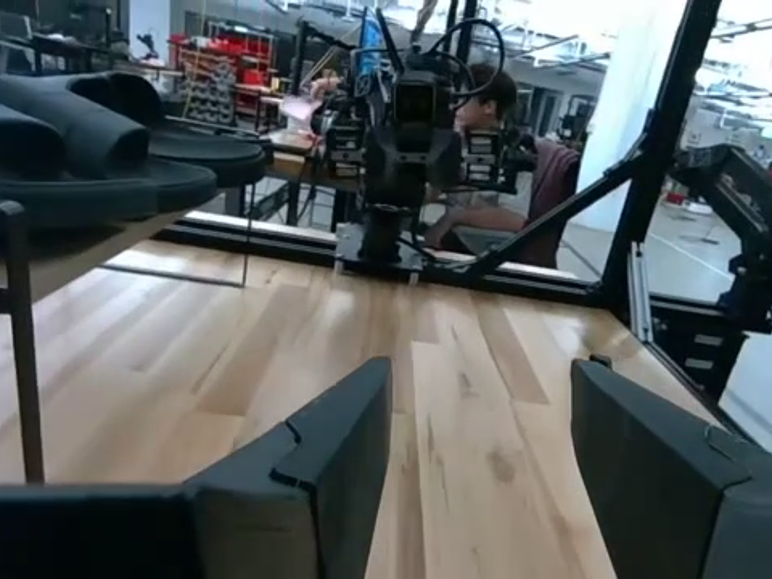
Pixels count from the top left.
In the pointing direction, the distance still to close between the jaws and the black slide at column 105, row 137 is 0.222m.
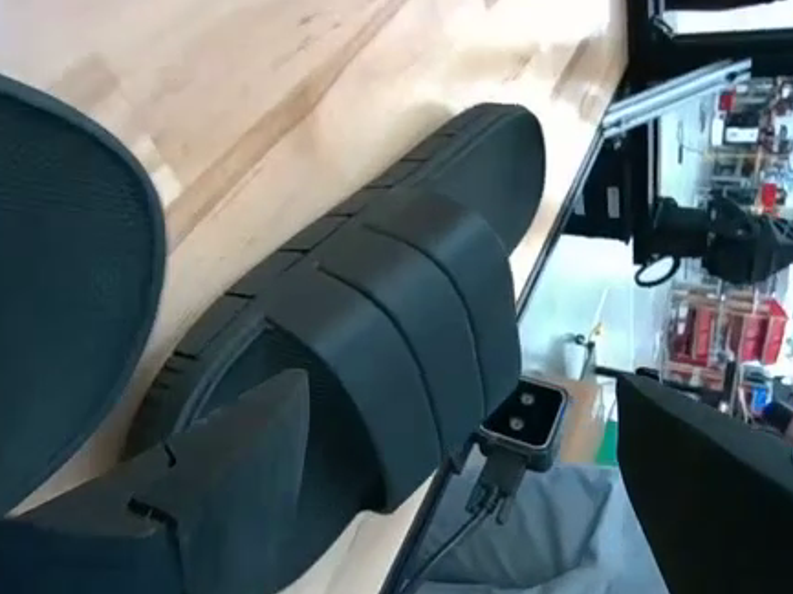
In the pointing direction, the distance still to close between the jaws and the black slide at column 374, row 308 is 0.066m.
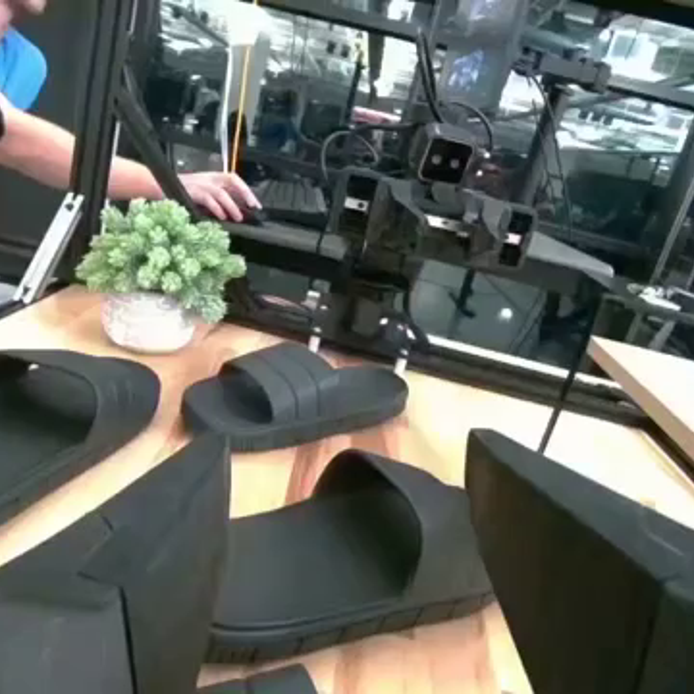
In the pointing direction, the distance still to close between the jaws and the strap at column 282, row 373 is 0.384m.
